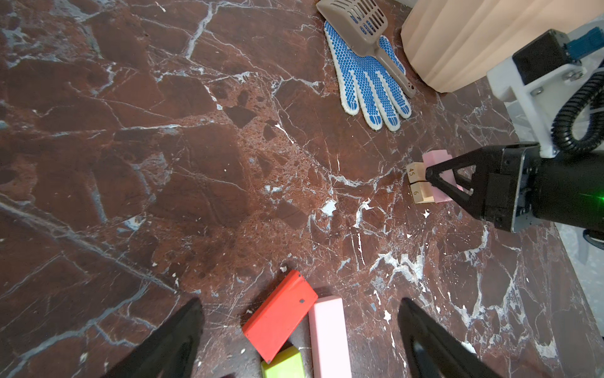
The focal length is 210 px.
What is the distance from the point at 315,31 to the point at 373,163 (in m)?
0.191

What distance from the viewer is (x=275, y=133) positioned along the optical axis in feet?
0.751

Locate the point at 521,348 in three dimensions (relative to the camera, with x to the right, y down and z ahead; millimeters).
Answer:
(315, 215, 303)

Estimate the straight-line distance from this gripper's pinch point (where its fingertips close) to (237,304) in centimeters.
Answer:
10.1

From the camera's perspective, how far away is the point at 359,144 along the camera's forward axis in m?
0.276

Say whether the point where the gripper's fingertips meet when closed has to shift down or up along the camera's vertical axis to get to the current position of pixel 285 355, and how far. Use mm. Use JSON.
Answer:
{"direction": "down", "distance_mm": 74}

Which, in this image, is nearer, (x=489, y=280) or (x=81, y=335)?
(x=81, y=335)

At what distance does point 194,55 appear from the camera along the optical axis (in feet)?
0.701

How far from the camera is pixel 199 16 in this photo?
0.228 m

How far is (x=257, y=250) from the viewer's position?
0.624ft

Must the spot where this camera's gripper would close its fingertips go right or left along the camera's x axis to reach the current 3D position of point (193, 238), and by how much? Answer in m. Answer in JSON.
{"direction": "left", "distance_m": 0.087}

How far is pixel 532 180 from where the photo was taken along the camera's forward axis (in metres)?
0.177

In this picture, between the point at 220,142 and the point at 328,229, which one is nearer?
the point at 220,142

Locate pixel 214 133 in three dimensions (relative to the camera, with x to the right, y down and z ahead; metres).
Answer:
(-0.083, -0.049, 0.201)

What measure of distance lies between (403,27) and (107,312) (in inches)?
20.78

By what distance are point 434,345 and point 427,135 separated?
0.344m

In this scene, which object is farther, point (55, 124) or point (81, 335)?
point (55, 124)

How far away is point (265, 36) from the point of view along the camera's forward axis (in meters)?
0.259

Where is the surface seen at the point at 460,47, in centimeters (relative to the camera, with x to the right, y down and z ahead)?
(23.5, -19.4, 31.2)

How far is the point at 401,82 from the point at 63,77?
39.6 cm

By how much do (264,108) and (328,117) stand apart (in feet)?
0.270

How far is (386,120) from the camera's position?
30.4 centimetres

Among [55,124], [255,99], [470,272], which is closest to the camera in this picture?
[55,124]

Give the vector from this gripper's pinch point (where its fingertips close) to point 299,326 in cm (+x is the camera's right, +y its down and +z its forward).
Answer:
(0.0, 6.3, 9.4)

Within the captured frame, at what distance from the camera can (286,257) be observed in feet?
0.654

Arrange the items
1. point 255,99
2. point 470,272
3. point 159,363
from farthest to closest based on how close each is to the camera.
point 470,272 > point 255,99 > point 159,363

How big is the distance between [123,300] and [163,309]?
2.5 centimetres
